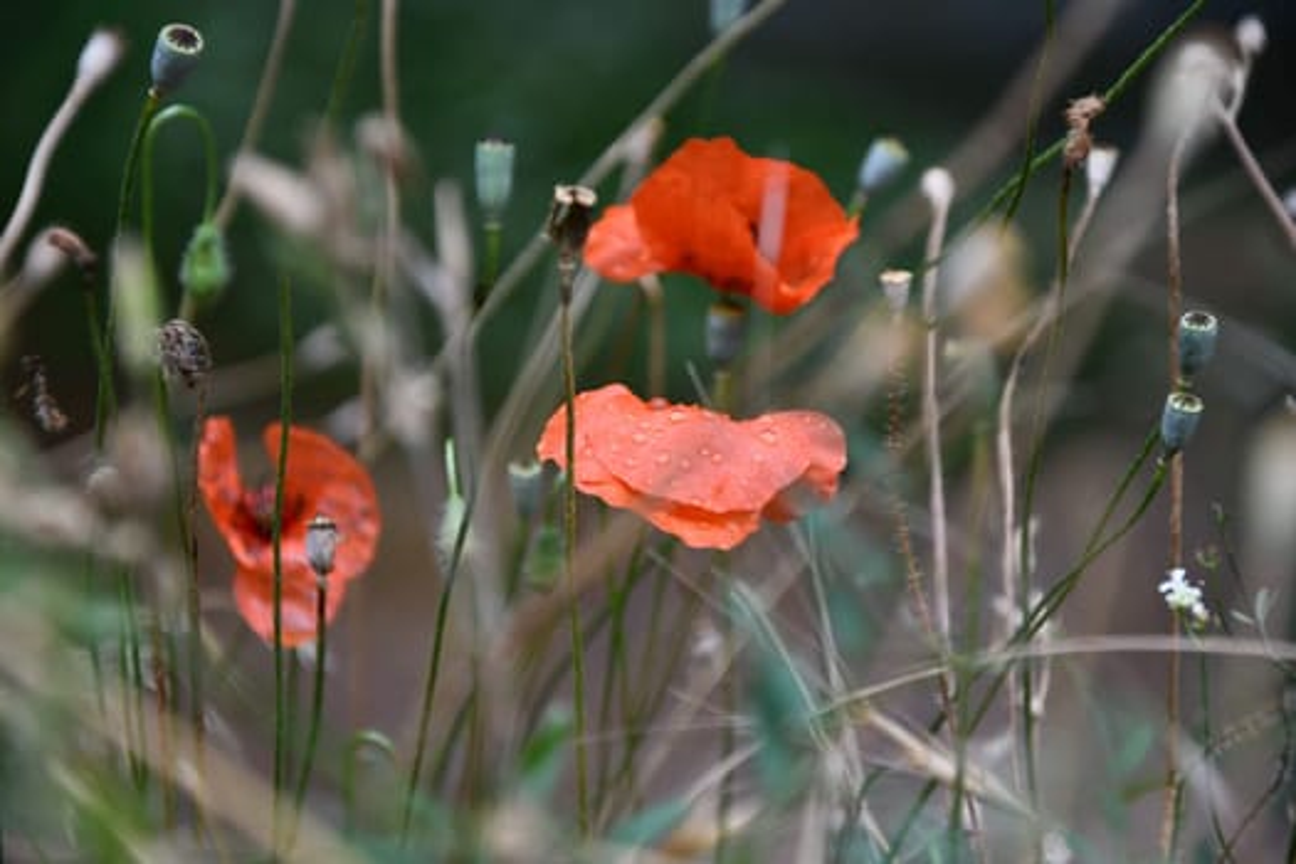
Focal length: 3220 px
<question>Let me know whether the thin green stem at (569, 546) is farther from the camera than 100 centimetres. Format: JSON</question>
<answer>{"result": false}</answer>
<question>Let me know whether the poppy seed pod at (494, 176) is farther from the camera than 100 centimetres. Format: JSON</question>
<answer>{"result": false}</answer>
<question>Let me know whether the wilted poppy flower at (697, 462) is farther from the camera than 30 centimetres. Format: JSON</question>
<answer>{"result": true}</answer>
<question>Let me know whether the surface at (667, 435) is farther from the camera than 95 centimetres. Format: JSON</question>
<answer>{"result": false}</answer>
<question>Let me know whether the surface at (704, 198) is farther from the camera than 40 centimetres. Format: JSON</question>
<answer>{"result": true}</answer>
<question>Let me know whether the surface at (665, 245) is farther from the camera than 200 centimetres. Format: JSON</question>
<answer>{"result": false}</answer>
